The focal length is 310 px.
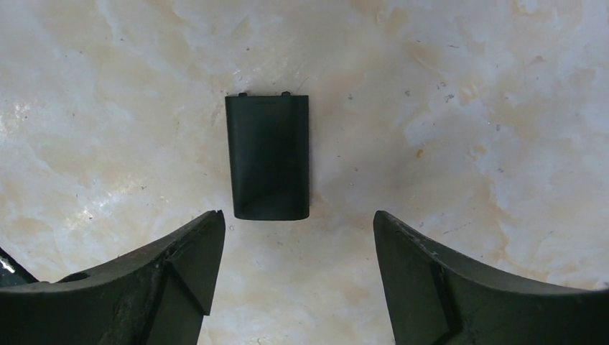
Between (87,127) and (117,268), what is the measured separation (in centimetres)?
11.3

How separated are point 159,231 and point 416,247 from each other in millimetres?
145

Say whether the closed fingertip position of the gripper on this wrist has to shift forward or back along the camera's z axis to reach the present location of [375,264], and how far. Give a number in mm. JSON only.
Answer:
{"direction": "forward", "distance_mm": 29}

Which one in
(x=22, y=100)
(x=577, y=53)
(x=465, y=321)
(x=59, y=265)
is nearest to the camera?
(x=465, y=321)

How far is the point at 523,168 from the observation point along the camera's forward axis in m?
0.15

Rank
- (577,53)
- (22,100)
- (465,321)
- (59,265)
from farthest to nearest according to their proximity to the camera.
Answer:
1. (59,265)
2. (22,100)
3. (577,53)
4. (465,321)

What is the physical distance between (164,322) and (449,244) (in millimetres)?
145

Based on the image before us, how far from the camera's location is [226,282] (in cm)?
19.0

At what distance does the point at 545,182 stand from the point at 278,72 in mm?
143

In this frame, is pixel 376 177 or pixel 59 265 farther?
pixel 59 265

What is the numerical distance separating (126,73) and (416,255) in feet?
0.49

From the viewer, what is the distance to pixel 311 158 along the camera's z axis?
15.7 centimetres

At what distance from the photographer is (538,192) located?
0.16m

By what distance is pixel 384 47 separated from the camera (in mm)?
136

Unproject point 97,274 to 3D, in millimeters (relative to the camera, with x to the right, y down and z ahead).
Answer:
(-51, 24, 75)

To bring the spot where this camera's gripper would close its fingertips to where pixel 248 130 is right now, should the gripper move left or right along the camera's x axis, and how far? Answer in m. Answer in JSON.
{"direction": "left", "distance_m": 0.023}

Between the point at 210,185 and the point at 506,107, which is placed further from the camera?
the point at 210,185

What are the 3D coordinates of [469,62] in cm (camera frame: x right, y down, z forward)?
(7.3, -5.0, 13.6)

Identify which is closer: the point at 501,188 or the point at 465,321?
the point at 465,321

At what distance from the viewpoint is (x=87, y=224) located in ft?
0.59

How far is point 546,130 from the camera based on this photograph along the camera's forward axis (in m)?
0.14

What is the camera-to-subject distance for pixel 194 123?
154 mm

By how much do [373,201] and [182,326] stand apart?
4.13 inches

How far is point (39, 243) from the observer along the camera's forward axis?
0.19 m

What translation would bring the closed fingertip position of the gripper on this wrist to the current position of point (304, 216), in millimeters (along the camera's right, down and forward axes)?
(4, 1, 12)

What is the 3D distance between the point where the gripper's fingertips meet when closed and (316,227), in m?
0.03

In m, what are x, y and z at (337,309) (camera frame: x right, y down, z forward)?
(0.020, 0.083, 0.191)
